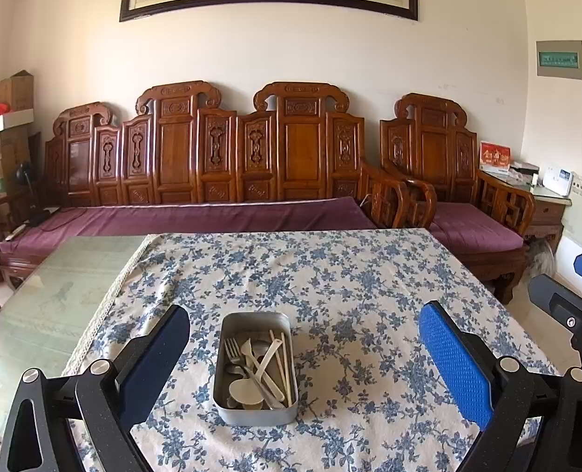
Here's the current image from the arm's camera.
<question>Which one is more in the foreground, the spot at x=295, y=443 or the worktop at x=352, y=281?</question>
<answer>the spot at x=295, y=443</answer>
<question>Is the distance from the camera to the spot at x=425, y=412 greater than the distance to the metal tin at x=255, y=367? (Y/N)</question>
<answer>N</answer>
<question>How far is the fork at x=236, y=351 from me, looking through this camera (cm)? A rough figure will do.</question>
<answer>48 cm</answer>
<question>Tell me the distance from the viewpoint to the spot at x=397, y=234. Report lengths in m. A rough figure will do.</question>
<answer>0.93 m</answer>
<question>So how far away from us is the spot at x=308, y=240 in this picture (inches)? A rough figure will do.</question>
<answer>35 in</answer>
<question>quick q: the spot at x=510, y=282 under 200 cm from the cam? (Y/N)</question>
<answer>Y</answer>
